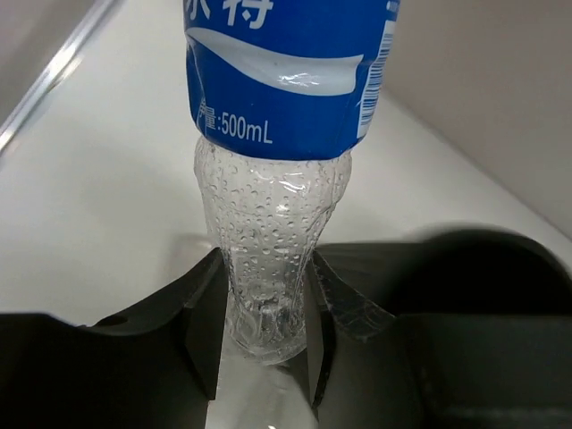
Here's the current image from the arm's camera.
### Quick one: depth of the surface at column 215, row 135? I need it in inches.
4.1 in

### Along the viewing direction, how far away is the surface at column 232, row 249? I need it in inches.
5.1 in

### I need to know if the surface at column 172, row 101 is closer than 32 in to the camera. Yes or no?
Yes

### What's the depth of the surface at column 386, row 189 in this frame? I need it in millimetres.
527 mm

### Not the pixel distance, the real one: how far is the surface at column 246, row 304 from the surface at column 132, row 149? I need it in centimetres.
36.5 cm

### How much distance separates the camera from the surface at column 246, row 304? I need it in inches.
5.5 in

